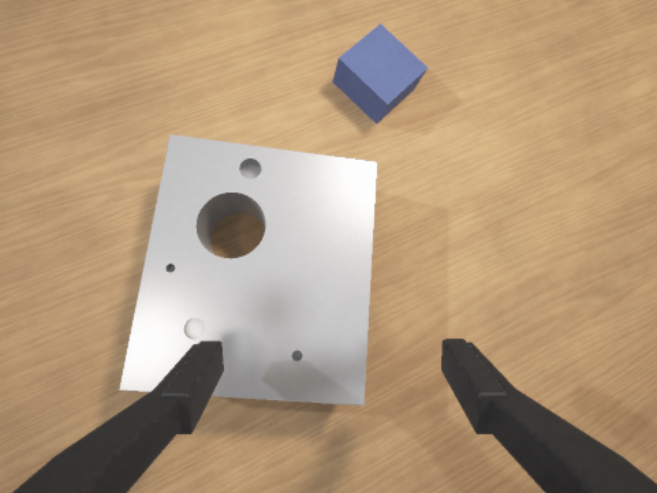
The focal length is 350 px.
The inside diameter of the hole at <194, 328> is 0.9cm.
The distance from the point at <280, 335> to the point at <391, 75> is 16.7cm.
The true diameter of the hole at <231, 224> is 3.3cm.
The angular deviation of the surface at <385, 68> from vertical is 90°.
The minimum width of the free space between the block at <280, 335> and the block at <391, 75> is 4.7cm.
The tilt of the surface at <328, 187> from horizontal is 0°.
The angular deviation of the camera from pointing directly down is 13°.
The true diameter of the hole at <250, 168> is 1.1cm.
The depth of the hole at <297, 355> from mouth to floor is 0.8cm.
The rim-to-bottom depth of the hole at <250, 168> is 0.8cm.
